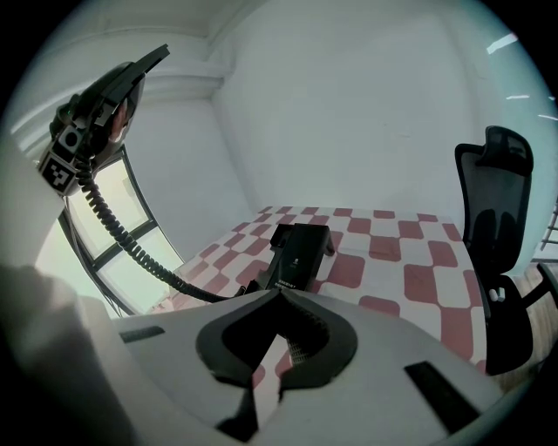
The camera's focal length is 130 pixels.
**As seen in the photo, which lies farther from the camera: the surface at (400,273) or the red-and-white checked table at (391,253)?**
the red-and-white checked table at (391,253)

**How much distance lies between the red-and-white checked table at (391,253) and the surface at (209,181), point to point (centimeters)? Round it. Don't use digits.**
one hundred fifty-six centimetres

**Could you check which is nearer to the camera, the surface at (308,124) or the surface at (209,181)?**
the surface at (308,124)

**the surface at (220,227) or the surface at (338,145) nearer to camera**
the surface at (338,145)

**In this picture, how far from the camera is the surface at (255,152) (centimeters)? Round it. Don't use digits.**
one hundred twenty-two centimetres

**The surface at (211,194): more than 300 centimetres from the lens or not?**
no

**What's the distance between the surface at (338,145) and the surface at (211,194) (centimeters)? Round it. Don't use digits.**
one hundred thirty centimetres

